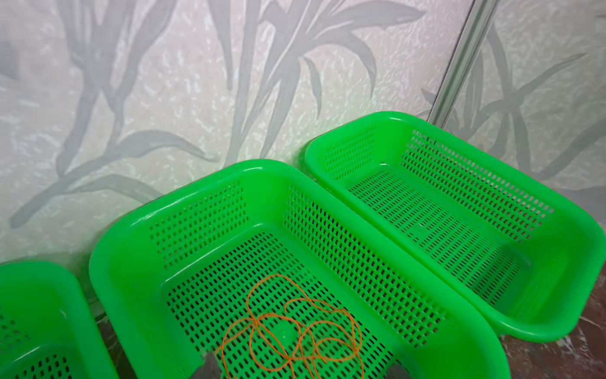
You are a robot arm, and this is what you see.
Operator: If I drew a straight line from point (19, 91) to point (540, 275), how long would it be? In millimetres, please.
Robot: ~616 mm
Operator: Give me the range from the camera to point (241, 55). In millimetres, please.
Robot: ~342 mm
Operator: Which is closer to the camera if you compare point (422, 349) and point (540, 275)?
Robot: point (422, 349)
Operator: How far from the camera would you say point (315, 284) is? In millimetres, please.
Robot: ~390 mm
